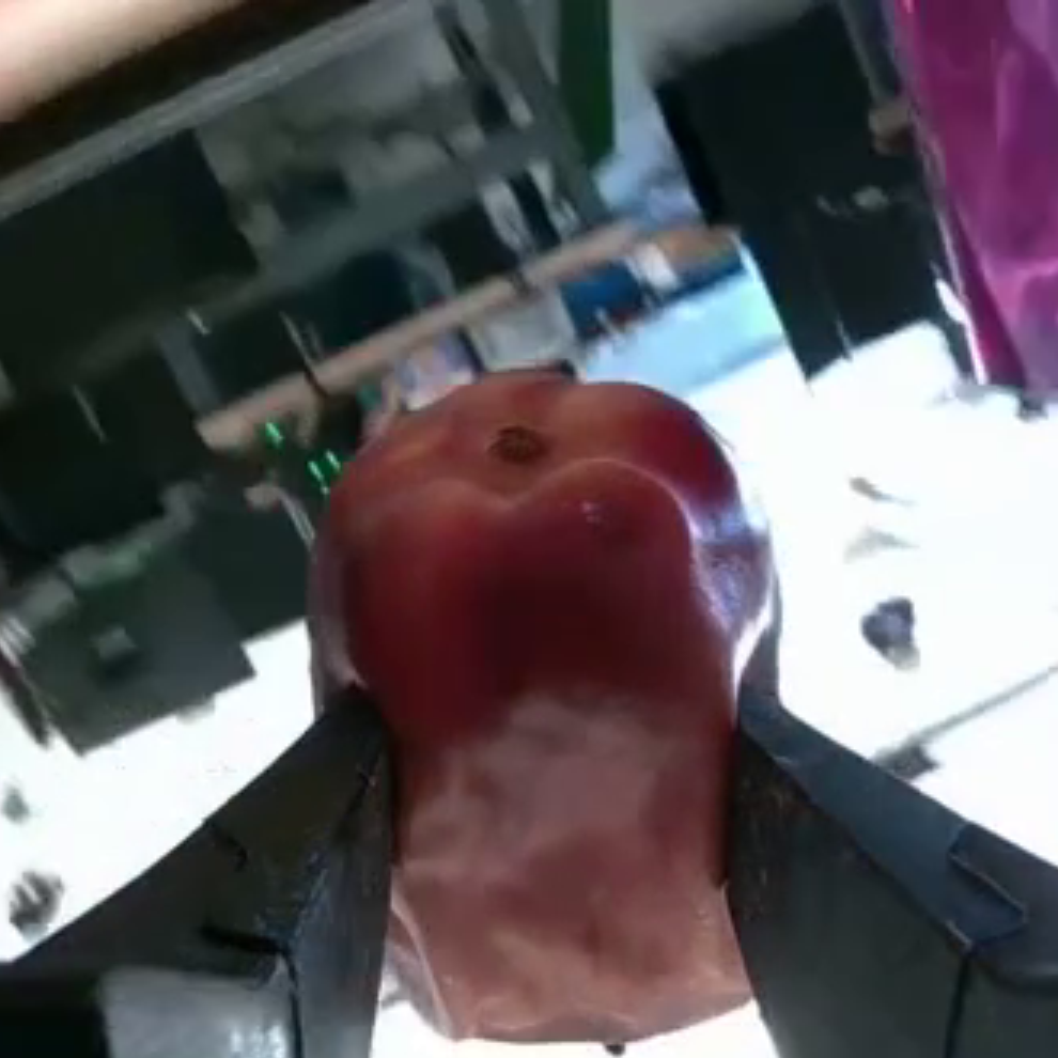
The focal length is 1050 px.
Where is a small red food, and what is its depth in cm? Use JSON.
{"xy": [543, 700], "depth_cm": 9.4}
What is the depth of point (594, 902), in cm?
10.3
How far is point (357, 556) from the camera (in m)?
0.097
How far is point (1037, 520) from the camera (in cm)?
306.3
